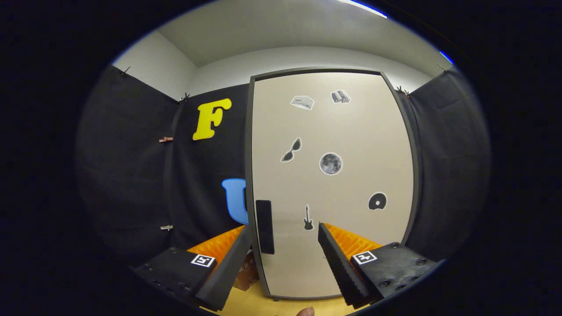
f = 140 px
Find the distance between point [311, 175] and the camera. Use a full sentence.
From where the picture was taken, point [311, 175] is about 246 millimeters away.
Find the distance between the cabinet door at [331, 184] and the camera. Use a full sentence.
From where the picture was taken, the cabinet door at [331, 184] is about 237 millimeters away.
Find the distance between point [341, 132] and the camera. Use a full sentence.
From where the picture was taken, point [341, 132] is about 246 millimeters away.
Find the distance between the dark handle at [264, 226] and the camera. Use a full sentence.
From where the picture was taken, the dark handle at [264, 226] is about 247 millimeters away.
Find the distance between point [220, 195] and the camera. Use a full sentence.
From where the picture was taken, point [220, 195] is about 626 millimeters away.
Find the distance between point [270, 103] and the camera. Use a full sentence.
From where the picture was taken, point [270, 103] is about 286 millimeters away.
